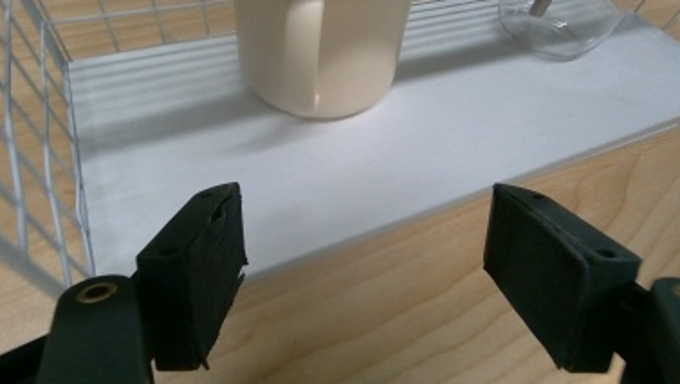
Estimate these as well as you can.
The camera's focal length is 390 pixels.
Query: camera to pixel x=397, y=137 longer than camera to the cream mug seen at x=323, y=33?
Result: Yes.
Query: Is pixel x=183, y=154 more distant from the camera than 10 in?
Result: No.
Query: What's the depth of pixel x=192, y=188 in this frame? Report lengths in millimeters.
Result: 171 mm.
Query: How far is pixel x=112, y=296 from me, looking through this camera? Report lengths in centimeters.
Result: 6.3 cm.
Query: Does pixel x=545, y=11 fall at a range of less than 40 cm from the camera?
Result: Yes.
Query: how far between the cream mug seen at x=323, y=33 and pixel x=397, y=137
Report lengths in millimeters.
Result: 69 mm.
